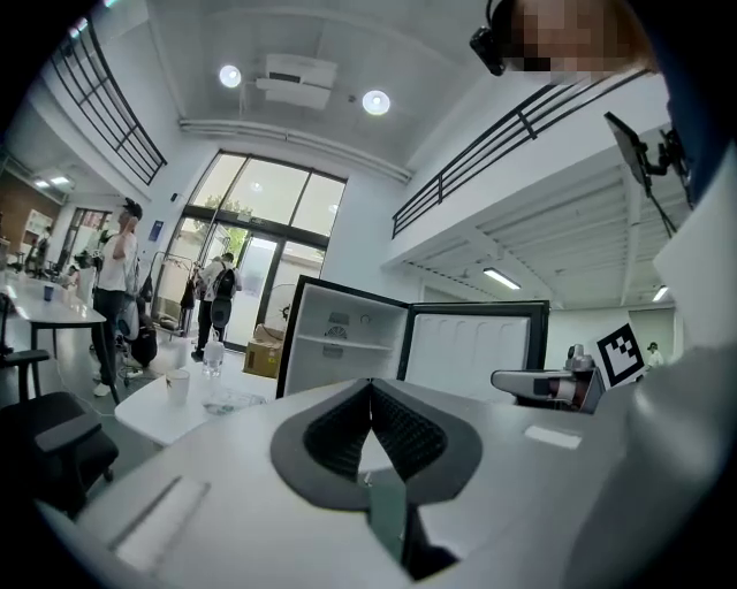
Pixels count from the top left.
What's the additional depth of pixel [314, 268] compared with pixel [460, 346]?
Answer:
Looks like 3.04 m.
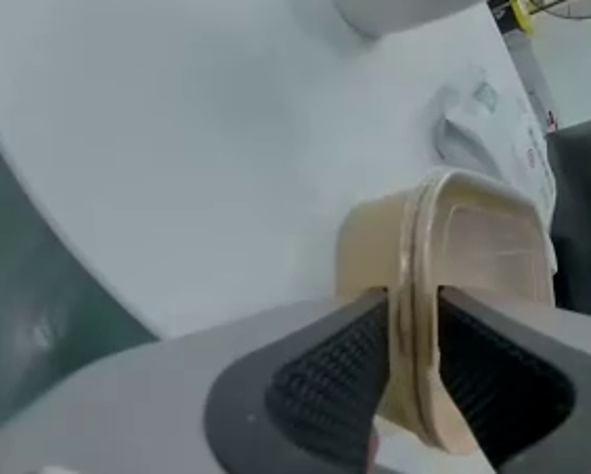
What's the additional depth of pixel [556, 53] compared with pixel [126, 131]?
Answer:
Looks like 1.58 m.
